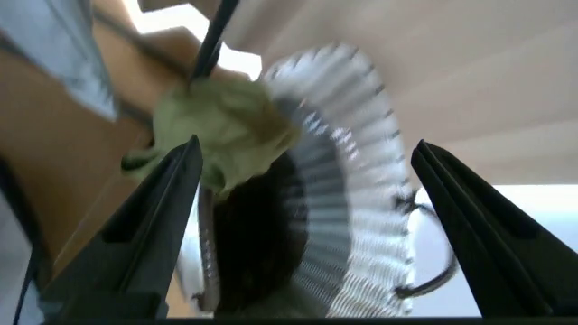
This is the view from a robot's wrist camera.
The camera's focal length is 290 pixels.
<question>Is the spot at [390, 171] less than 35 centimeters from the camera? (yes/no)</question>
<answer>No.</answer>
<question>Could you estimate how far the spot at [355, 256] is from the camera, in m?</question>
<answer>0.530 meters.</answer>
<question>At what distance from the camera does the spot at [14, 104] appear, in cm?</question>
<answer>53.8 centimeters.</answer>
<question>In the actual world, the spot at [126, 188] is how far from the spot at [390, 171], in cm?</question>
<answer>53.7 centimeters.</answer>
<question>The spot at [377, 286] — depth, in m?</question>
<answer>0.474 meters.</answer>
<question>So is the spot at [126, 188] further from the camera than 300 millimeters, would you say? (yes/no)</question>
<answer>Yes.</answer>
